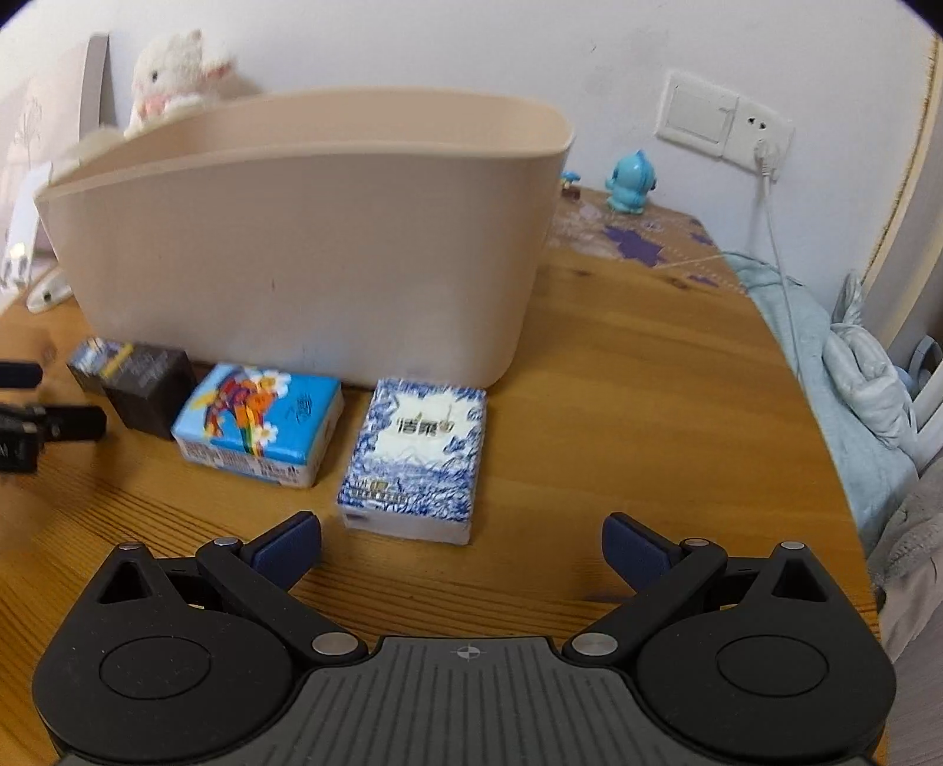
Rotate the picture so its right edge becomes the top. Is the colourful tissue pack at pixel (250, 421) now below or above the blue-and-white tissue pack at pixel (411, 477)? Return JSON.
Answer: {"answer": "below"}
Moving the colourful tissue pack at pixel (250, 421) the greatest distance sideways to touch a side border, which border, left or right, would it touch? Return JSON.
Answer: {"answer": "right"}
